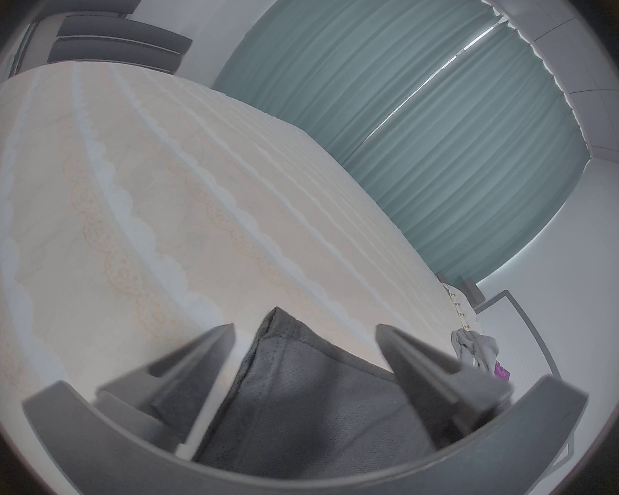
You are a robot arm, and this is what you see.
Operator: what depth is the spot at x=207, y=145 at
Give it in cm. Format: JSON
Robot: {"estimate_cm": 16.8}
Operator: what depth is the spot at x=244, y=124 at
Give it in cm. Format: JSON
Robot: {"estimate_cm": 29.9}
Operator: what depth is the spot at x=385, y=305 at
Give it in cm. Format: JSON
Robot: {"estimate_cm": 22.5}
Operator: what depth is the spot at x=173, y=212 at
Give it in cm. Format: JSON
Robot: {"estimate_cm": 9.7}
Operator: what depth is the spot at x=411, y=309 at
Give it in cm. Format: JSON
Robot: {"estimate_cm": 29.2}
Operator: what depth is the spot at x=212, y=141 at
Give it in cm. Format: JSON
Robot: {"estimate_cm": 17.9}
